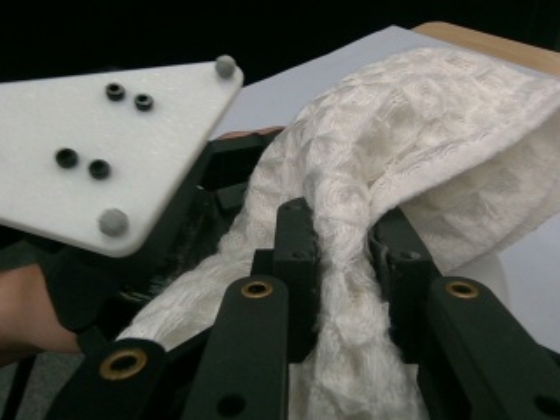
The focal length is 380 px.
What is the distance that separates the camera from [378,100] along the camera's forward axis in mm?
96

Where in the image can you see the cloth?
(461, 132)

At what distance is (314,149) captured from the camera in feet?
0.31

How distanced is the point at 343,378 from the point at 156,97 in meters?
0.09

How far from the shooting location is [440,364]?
0.07 metres

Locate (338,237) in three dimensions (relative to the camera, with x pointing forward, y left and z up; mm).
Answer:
(82, -13, -6)

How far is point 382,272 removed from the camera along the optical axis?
7.8cm

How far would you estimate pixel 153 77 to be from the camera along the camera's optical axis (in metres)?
0.11

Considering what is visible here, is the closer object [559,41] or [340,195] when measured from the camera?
[340,195]

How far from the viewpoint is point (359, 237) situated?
0.270 ft

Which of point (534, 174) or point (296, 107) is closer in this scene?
point (534, 174)

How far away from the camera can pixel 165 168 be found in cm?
10.1

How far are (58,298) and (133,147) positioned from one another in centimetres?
6.6

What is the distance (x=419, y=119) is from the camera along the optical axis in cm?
9.8

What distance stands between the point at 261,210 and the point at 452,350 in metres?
0.07

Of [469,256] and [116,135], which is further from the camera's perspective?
[469,256]

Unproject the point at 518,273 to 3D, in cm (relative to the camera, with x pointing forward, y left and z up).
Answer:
(24.1, -15.8, -4.2)

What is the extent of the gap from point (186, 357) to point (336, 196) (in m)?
0.04
